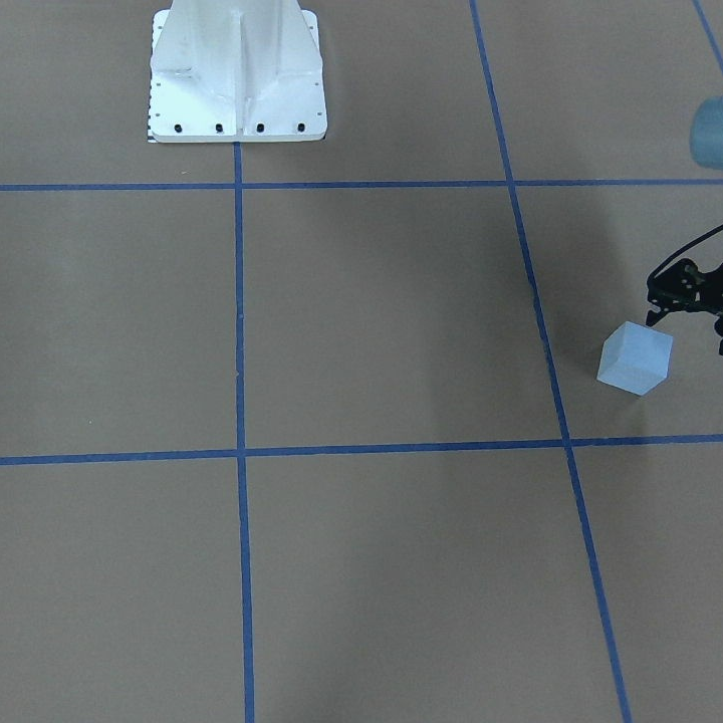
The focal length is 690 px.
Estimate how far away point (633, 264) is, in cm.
97.3
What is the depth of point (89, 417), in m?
0.845
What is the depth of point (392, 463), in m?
0.838
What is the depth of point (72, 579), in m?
0.768
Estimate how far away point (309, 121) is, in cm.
103.6
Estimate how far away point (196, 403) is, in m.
0.858
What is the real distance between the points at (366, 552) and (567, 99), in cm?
79.4
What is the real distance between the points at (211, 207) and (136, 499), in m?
0.422
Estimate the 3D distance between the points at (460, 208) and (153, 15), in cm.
59.1
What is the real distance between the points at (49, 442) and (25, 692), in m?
0.271
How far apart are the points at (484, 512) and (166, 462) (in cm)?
38.0
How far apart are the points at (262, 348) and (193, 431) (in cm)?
13.9
